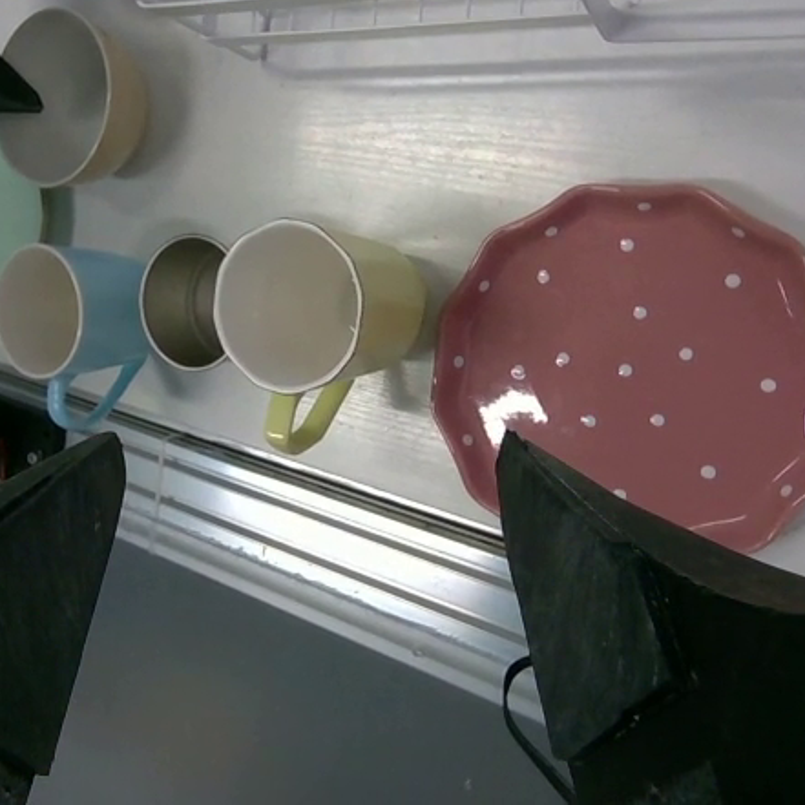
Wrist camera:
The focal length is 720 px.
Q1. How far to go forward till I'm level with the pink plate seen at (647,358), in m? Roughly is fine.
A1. about 0.15 metres

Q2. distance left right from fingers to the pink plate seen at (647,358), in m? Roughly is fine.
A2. right: 0.16 metres

